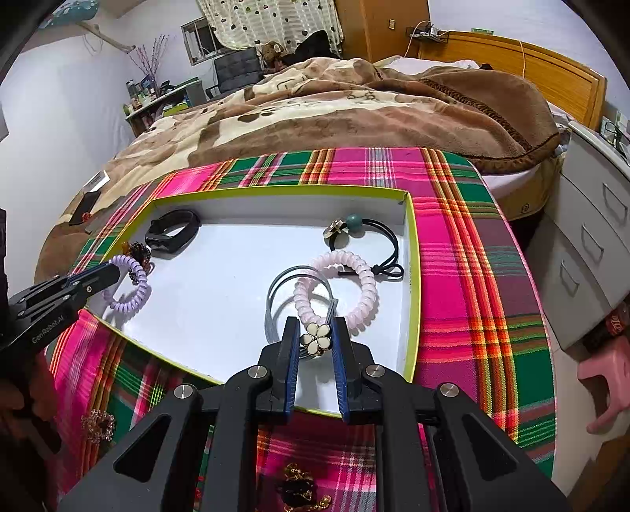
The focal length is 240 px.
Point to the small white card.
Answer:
[96,180]

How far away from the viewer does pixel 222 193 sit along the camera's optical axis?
0.21 meters

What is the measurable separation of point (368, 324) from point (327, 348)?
3.7cm

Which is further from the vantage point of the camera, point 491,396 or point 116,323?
point 116,323

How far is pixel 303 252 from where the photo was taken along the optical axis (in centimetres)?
18.6

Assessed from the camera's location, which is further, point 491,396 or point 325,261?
point 325,261

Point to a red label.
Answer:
(614,321)

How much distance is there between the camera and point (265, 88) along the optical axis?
0.96 m

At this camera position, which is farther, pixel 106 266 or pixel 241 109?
pixel 241 109

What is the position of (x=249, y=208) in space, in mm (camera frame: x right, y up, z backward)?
(-59, 51, -214)

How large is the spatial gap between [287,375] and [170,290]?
15.8 centimetres

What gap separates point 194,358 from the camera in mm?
142

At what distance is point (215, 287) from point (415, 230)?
5.93 inches

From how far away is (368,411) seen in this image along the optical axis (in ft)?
0.21

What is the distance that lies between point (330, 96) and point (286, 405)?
36.91 inches

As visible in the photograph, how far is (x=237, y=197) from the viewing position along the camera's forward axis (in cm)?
21.2

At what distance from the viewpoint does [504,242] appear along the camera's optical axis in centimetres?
16.0

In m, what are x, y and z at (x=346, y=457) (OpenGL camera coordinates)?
(0.017, -0.099, -0.094)

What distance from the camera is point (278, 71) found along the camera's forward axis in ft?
5.58
